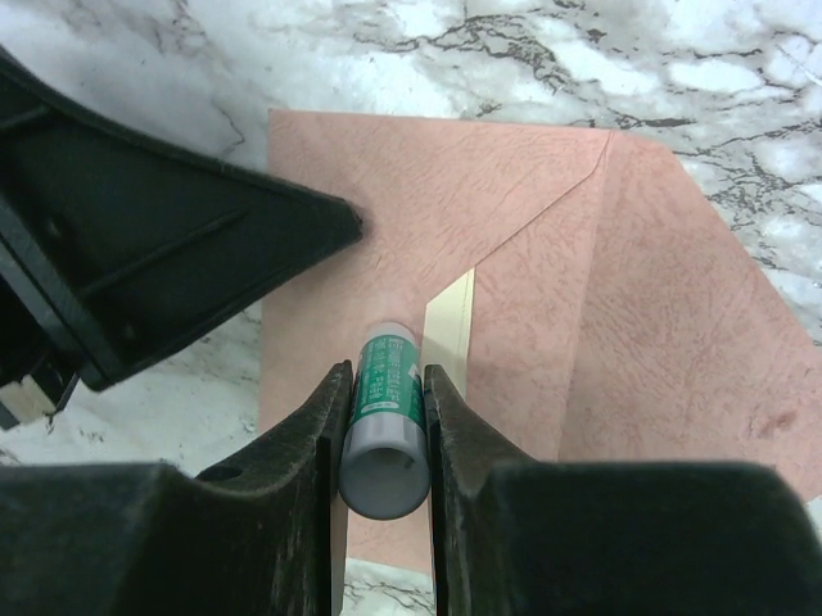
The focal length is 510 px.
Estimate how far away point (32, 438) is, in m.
0.22
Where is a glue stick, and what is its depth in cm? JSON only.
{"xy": [383, 467], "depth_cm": 10.8}
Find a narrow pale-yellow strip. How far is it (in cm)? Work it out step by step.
Location: (446, 333)
Edge pixels: (424, 330), (469, 333)
Span in pixels = sqrt((469 - 424)**2 + (333 - 330)**2) = 45 px
True span ~ 1.5 cm
Depth = focal length * true span / span in pixels = 510 * 1.5 / 45 = 17.0 cm
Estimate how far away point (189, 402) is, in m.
0.20
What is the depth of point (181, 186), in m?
0.13
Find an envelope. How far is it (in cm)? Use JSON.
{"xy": [632, 336], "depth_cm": 15.9}
